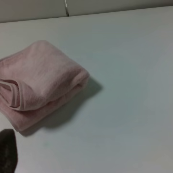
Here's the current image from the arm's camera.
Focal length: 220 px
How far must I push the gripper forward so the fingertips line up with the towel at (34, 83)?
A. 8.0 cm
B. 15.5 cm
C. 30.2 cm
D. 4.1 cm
C
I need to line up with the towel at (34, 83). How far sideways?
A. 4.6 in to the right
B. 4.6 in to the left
B
